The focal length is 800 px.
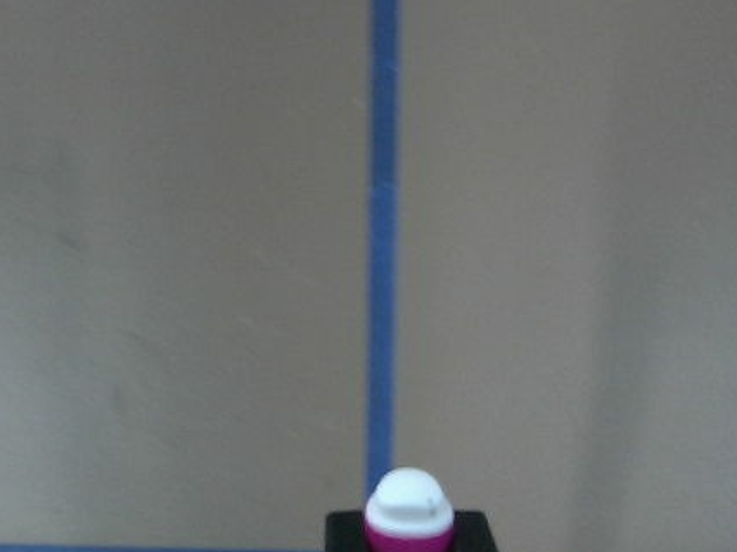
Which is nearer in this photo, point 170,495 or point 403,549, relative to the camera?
point 403,549

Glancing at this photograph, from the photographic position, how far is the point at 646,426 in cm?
29.6

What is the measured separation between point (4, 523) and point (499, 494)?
0.180 m

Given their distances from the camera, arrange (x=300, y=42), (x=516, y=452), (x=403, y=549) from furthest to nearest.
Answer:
(x=516, y=452), (x=300, y=42), (x=403, y=549)

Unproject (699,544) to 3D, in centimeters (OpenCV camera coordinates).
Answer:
(12.3, 10.0, 30.3)

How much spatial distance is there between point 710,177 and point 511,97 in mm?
76

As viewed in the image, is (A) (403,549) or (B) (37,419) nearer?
(A) (403,549)

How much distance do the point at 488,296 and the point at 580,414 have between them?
55 mm

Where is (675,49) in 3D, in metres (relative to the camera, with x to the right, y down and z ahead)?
(0.105, -0.078, 0.279)

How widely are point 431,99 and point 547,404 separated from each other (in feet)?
0.381

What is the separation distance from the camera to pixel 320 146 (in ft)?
0.907

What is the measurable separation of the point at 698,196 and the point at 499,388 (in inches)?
3.83

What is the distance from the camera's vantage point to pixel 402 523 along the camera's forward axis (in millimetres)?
142

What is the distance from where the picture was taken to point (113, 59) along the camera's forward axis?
0.882 feet

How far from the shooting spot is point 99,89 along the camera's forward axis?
27.0 cm

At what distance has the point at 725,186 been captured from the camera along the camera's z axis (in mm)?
286

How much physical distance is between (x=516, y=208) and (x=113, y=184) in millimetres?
140

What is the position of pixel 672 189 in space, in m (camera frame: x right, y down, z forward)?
(0.106, -0.030, 0.285)

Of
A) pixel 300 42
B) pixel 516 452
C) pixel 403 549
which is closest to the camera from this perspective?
pixel 403 549

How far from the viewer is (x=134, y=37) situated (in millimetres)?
268

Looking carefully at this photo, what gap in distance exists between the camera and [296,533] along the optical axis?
294 mm

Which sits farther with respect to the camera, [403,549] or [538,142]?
[538,142]

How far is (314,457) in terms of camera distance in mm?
291
